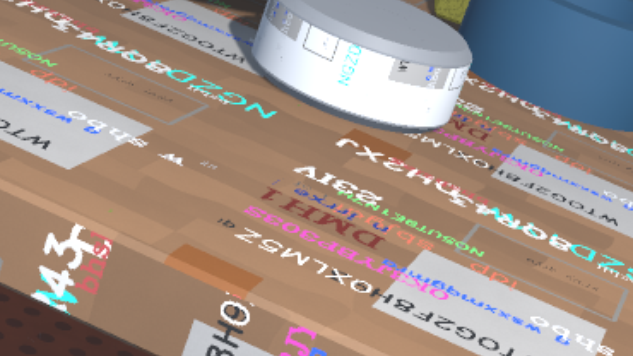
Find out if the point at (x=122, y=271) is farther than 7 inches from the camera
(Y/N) Y.
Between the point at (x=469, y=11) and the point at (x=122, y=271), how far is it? 13.9 inches.
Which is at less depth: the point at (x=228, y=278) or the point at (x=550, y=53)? The point at (x=228, y=278).
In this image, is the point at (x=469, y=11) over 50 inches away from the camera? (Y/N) N.
